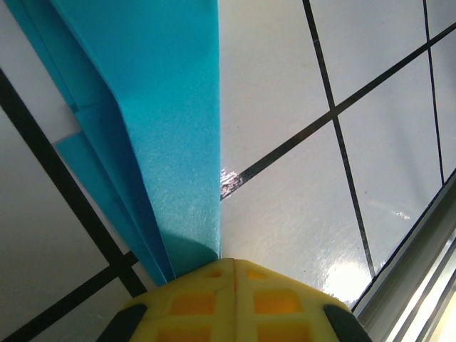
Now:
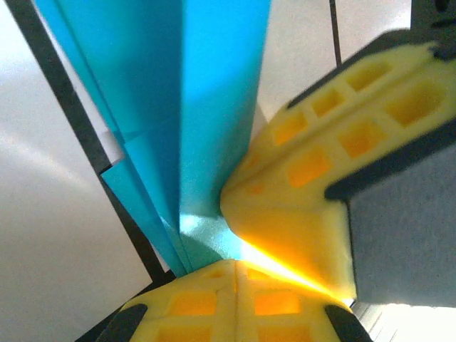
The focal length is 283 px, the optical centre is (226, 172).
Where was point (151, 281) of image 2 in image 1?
[108, 264]
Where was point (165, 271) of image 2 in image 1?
[124, 253]
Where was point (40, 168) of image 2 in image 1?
out of view
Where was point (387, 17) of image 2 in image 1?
out of view
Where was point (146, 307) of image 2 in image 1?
on the gripper
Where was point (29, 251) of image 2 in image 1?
out of view
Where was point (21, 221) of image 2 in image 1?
out of view
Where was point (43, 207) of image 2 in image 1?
out of view
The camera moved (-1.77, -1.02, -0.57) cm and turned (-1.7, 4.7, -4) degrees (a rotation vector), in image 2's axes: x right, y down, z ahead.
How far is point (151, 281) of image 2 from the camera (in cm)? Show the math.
Same point in image 1: (108, 264)
Lens distortion: small
With the camera's turn undone = (108, 264) rotated by (1.7, -4.7, 4) degrees = (75, 249)
Shift in x = 75 - 151 = -76 px
Pixels from centre = 75 - 226 = -151 px
Depth = (focal length · move right - pixels from centre · move ahead) / shift = (283 · (-1.77) - (-151) · (-0.57)) / (-76) = (-500.91 - 86.07) / (-76) = -586.98 / (-76) = 7.7 cm
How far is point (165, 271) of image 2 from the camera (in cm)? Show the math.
Same point in image 1: (124, 253)
Lens distortion: small
With the camera's turn undone = (124, 253) rotated by (1.7, -4.7, 4) degrees = (93, 238)
Shift in x = 93 - 165 = -72 px
Pixels from centre = 93 - 226 = -133 px
Depth = (focal length · move right - pixels from centre · move ahead) / shift = (283 · (-1.77) - (-133) · (-0.57)) / (-72) = (-500.91 - 75.81) / (-72) = -576.72 / (-72) = 8.0 cm
